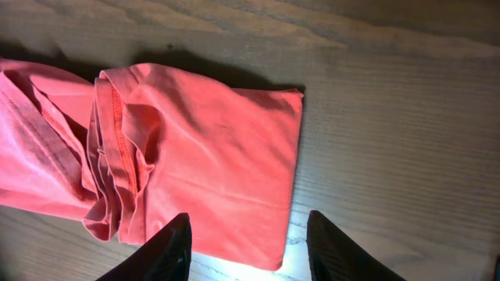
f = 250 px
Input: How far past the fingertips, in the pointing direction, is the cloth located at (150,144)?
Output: 5in
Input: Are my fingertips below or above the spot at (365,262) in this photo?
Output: above
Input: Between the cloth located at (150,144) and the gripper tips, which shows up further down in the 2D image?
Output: the gripper tips
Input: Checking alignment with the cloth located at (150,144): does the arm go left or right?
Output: left
